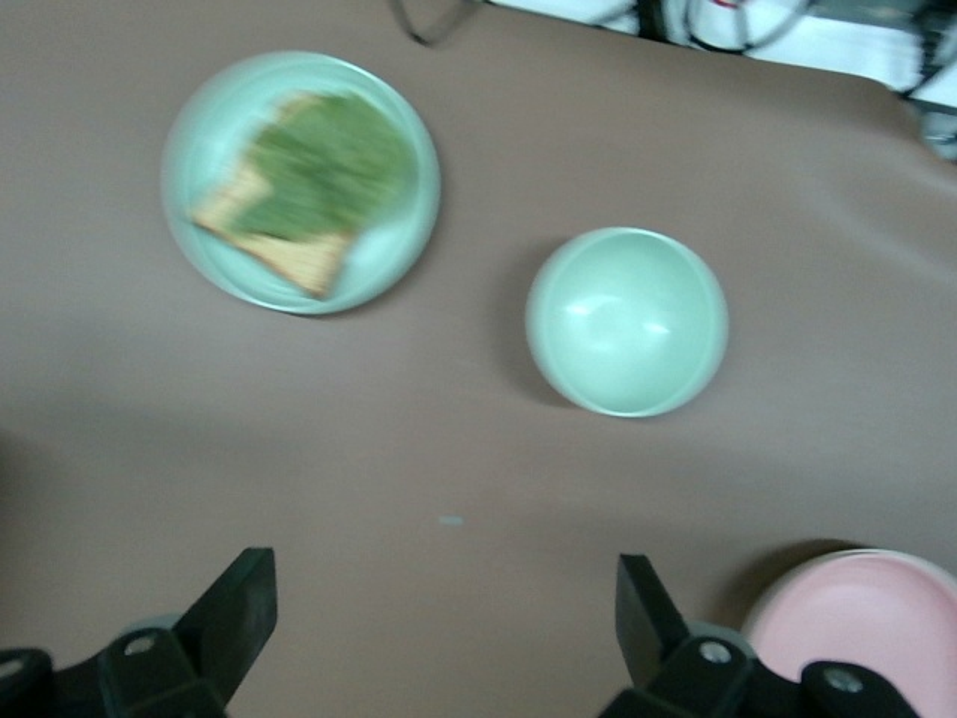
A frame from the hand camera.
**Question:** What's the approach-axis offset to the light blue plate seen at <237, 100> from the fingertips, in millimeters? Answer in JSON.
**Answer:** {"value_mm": 312}

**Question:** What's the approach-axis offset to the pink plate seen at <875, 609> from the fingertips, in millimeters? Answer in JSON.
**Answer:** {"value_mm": 268}

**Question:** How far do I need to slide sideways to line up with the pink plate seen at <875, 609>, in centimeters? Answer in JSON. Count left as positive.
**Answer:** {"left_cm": -31.3}

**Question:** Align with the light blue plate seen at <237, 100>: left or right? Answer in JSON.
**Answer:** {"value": "left"}

